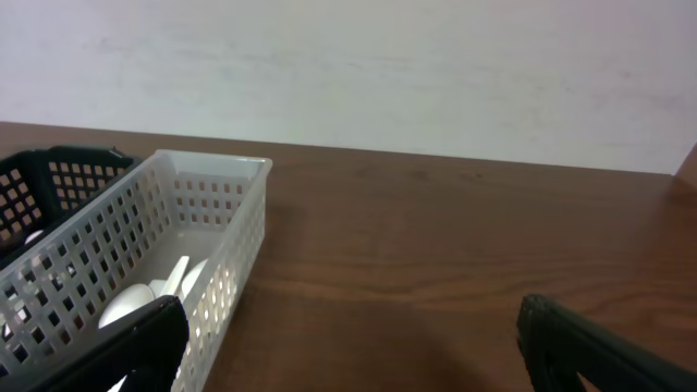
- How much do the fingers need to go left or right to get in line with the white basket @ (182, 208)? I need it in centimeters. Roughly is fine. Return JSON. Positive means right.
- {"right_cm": -18}
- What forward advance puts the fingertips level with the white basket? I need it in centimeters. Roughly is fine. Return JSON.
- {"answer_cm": 27}
